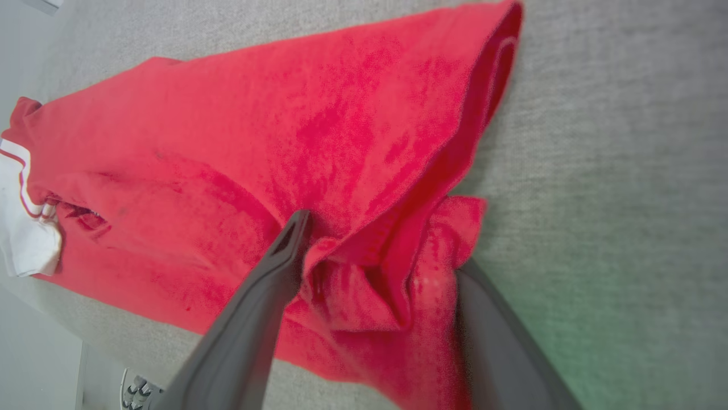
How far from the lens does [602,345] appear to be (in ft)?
0.241

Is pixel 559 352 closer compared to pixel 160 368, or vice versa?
pixel 559 352

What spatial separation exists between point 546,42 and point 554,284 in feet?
0.237

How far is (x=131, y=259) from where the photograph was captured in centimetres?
17.8

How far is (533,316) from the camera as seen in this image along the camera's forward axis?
0.271 feet

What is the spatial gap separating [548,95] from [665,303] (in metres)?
0.063

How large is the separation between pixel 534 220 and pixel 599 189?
1.8 centimetres

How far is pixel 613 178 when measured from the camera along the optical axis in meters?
0.074

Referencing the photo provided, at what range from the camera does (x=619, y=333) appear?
7.2 cm

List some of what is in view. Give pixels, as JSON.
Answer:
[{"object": "garment", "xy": [256, 125]}]

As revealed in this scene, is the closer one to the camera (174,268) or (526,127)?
(526,127)

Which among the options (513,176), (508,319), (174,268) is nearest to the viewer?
(508,319)

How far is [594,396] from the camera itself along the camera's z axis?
0.073m

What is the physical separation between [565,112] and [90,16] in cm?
38.0

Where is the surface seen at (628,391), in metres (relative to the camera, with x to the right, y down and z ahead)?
(0.071, 0.051, 0.069)

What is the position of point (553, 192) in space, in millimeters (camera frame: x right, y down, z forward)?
(57, -3, 82)

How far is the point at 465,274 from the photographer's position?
3.20 inches

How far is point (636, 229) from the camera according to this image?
7.1 centimetres
